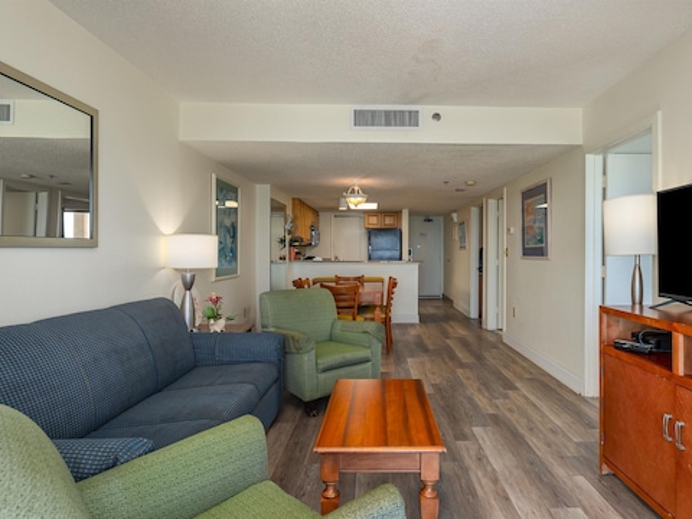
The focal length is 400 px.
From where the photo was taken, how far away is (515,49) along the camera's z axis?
7.75 feet

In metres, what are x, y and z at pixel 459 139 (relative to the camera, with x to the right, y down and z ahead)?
(0.99, -1.04, 3.38)

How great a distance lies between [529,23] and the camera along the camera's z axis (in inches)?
82.1

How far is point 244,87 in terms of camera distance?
3114mm

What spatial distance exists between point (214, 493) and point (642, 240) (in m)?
2.28

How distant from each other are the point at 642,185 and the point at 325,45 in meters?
2.78

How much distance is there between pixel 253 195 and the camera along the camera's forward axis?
5.51 m

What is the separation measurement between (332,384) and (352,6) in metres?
2.43

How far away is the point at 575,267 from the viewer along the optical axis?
3361mm

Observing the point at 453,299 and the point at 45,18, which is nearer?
the point at 45,18

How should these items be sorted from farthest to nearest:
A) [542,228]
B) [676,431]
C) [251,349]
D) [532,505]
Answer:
[542,228], [251,349], [532,505], [676,431]

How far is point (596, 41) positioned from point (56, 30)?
9.78 ft

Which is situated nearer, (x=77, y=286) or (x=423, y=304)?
(x=77, y=286)

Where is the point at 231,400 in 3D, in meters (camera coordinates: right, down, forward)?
(-0.57, 0.71, 2.04)

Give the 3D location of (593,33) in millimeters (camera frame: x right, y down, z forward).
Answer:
(1417, -1289, 2167)

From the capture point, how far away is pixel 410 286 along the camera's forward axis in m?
6.64

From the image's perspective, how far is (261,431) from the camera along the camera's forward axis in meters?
1.39

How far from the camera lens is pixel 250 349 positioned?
2.74 metres

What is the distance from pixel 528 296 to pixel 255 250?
3537mm

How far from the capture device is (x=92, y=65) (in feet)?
8.02

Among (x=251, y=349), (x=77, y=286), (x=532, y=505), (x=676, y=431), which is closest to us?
(x=676, y=431)

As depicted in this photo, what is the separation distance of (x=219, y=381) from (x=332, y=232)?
741cm

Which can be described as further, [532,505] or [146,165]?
[146,165]
